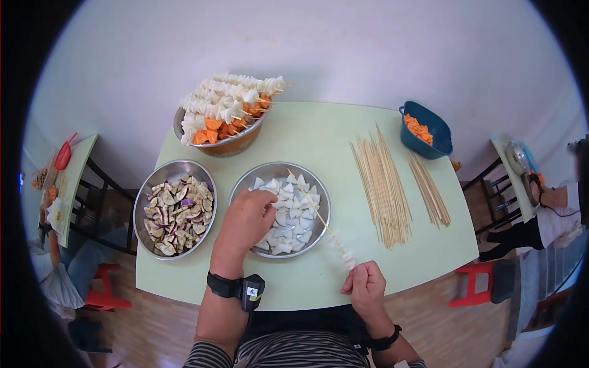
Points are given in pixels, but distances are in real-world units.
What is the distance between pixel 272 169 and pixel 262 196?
143mm

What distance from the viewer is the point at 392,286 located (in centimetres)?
40.8

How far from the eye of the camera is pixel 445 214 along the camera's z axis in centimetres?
43.7

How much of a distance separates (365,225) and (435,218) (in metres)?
0.207

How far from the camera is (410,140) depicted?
506mm

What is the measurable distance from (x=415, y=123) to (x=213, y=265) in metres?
0.695

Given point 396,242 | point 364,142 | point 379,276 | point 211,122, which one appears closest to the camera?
point 379,276

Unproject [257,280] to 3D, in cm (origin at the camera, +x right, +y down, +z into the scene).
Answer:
(-8.0, 15.9, 26.8)

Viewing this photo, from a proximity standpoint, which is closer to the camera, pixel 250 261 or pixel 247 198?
pixel 247 198

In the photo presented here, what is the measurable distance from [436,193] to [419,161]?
115 mm

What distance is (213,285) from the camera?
0.249m

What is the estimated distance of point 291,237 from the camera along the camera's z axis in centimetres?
38.0

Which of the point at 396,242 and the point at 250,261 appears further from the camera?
the point at 396,242

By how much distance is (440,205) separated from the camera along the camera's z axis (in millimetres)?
452

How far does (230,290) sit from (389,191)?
423mm

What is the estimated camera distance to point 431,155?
0.492 metres

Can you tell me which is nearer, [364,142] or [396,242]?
[396,242]

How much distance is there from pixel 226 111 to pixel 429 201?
1.824 feet

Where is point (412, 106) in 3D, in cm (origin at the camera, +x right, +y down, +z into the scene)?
(37.4, -27.0, 56.0)

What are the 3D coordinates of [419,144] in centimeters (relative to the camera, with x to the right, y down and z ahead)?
(34.0, -11.3, 49.3)

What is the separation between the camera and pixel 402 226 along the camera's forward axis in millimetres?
418

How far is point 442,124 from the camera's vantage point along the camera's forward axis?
524mm

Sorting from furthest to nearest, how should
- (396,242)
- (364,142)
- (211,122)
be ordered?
(364,142) → (396,242) → (211,122)
